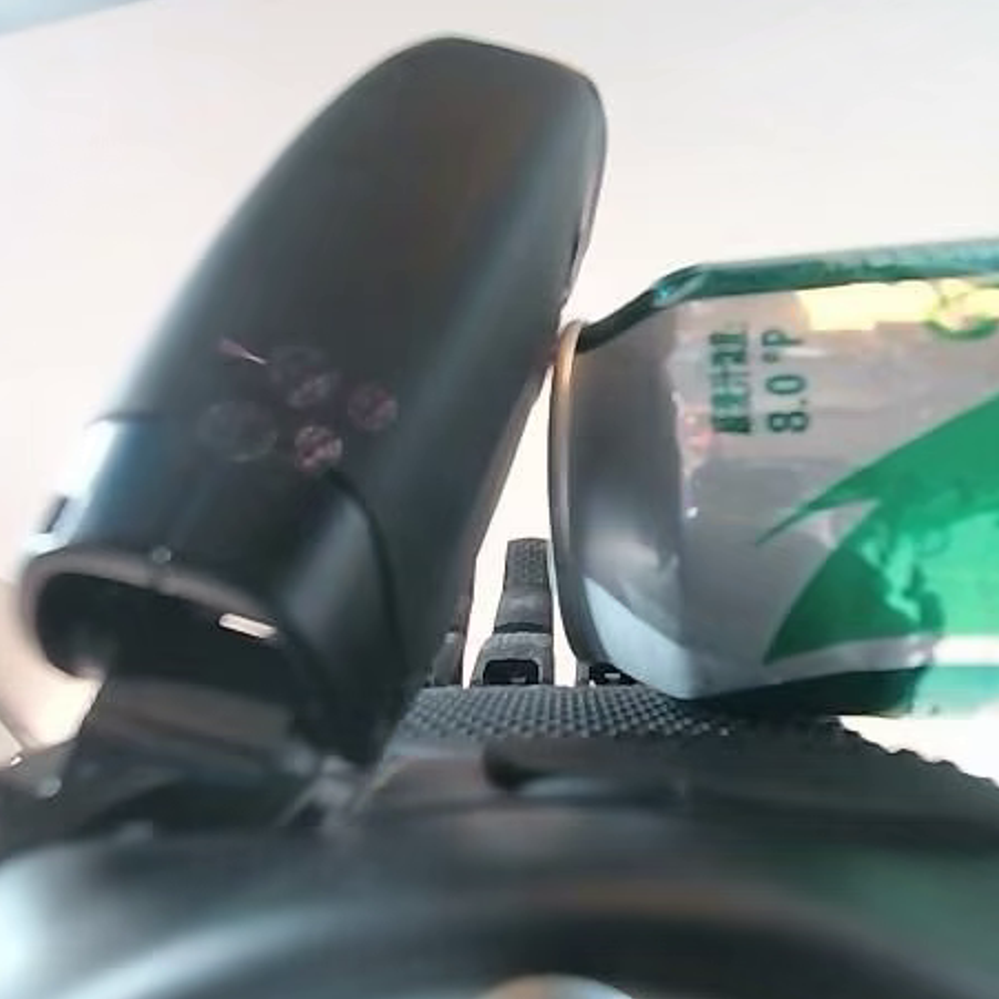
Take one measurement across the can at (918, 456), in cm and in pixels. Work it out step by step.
True size ≈ 5.3 cm
Endpoints: (918, 246), (918, 712)
Apparent size = 712 - 246 = 466 px
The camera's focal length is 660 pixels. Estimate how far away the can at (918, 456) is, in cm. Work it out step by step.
Distance = focal length · true size / apparent size = 660 · 5.3 / 466 = 7.5 cm
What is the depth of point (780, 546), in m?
0.073
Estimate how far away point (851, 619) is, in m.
0.074
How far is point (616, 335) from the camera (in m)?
0.083
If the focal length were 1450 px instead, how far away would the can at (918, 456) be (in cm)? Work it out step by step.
Distance = focal length · true size / apparent size = 1450 · 5.3 / 466 = 16.5 cm
